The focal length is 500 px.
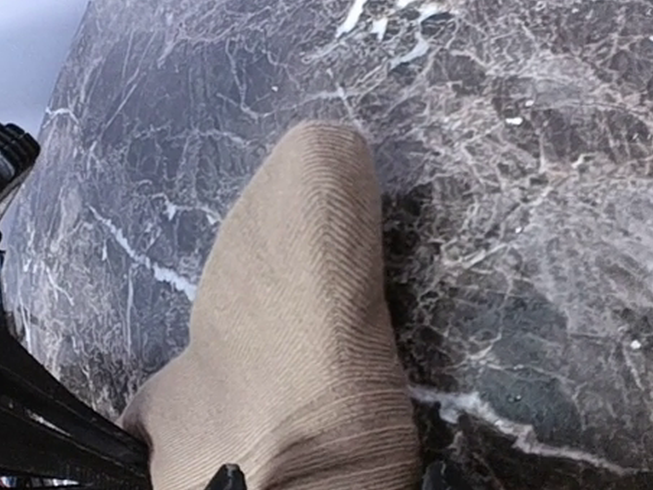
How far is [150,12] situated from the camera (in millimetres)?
269

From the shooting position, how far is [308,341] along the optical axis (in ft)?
0.328

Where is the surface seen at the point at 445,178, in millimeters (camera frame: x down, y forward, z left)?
(-15, 106, -26)

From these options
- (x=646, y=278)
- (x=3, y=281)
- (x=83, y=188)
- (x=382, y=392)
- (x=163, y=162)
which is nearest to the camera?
(x=646, y=278)

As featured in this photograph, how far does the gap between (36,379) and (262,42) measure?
14.2 centimetres

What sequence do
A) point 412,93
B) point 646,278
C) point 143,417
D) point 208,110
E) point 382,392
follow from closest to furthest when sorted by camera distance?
point 646,278 < point 382,392 < point 412,93 < point 143,417 < point 208,110

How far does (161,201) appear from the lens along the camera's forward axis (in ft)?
0.654

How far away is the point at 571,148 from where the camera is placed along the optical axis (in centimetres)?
8.6

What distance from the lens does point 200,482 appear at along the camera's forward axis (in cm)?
12.9

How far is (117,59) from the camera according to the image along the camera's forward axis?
0.295 metres

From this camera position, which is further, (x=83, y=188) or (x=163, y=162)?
(x=83, y=188)

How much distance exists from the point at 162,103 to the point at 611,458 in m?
0.224

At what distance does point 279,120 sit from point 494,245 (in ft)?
0.276

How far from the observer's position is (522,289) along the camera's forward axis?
0.291 feet

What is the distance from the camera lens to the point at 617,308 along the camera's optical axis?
0.247ft

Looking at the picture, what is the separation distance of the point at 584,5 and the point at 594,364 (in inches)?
2.89

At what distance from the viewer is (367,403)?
9.1 cm

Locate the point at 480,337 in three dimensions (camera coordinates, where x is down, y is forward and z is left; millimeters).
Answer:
(18, 93, -30)

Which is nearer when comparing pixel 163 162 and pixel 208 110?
pixel 208 110

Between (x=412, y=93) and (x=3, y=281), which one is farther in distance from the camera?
(x=3, y=281)

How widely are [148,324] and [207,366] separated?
0.067 m

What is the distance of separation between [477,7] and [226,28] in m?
0.120

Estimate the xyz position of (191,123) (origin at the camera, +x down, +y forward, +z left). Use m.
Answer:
(-0.050, 0.194, 0.055)
